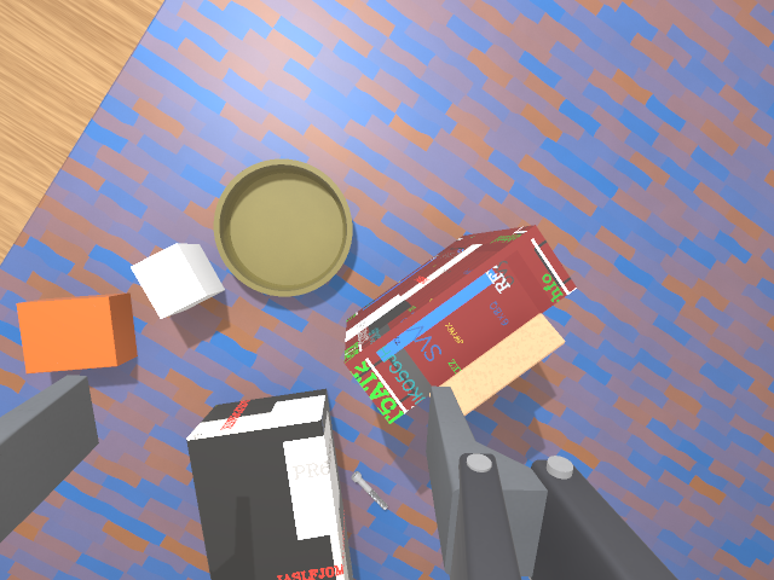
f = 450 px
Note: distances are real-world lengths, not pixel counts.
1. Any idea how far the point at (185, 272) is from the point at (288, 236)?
6.3 centimeters
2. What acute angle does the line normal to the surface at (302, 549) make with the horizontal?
90°
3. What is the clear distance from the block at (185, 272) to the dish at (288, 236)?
1.2 centimeters
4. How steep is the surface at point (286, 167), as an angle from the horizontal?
73°
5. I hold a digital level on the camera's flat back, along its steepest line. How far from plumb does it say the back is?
83°
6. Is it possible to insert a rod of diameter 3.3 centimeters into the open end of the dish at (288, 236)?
yes
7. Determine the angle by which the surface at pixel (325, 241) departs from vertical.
90°
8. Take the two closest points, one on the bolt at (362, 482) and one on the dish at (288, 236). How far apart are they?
12.1 centimeters
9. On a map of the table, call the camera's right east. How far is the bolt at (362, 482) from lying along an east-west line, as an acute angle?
49°
